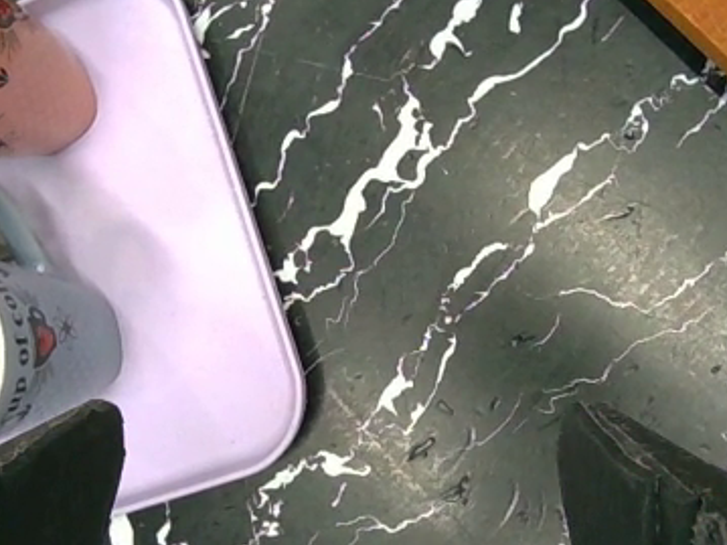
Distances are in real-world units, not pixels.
(1) How far apart, point to point, are the point at [353, 163] and the point at [458, 308]? Use a full sentence.
Solution: The segment joining the point at [353, 163] and the point at [458, 308] has a length of 72 mm.
(2) Please give distance of the point at [628, 128] from the point at [53, 88]. Use a full sentence.
Solution: The distance separating the point at [628, 128] and the point at [53, 88] is roughly 220 mm.
(3) The point at [689, 96] is how far from the point at [231, 142]? Use a full sentence.
Solution: The straight-line distance between the point at [231, 142] and the point at [689, 96] is 180 mm.
(4) From this vantage point, how far off is the point at [353, 163]? Use a full sentence.
Solution: The point at [353, 163] lies at roughly 324 mm from the camera.
